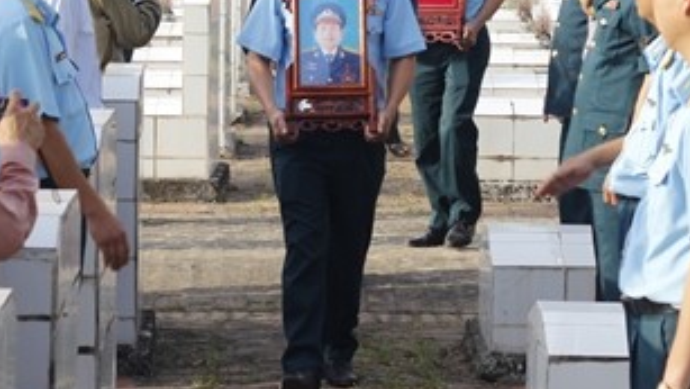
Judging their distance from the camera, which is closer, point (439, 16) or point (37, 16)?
point (37, 16)

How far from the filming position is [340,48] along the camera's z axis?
386 inches

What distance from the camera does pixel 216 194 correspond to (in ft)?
48.5

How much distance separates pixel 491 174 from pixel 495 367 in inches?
177

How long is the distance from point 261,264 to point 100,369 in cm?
400

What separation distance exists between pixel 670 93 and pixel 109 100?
14.1ft

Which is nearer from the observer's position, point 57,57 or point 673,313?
point 673,313

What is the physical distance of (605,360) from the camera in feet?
27.3

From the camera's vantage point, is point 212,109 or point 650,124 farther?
point 212,109

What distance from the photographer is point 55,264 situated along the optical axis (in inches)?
283

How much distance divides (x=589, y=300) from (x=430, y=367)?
0.79 meters

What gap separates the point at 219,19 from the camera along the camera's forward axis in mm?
15579

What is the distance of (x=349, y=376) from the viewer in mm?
10209

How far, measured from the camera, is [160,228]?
13819 mm

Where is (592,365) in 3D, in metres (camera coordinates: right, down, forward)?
(0.76, 0.53, 8.34)

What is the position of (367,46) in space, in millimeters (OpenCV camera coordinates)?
(82, -540, 9855)

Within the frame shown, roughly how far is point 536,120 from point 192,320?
378 cm

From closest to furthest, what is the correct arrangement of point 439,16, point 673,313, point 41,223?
point 673,313
point 41,223
point 439,16

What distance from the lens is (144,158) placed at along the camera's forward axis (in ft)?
48.3

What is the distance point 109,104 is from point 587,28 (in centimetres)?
213

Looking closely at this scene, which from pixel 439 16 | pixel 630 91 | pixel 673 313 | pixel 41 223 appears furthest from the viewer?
pixel 439 16

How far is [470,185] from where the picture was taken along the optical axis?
13.4 m

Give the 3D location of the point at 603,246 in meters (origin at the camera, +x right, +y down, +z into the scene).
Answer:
(0.89, 0.18, 9.26)
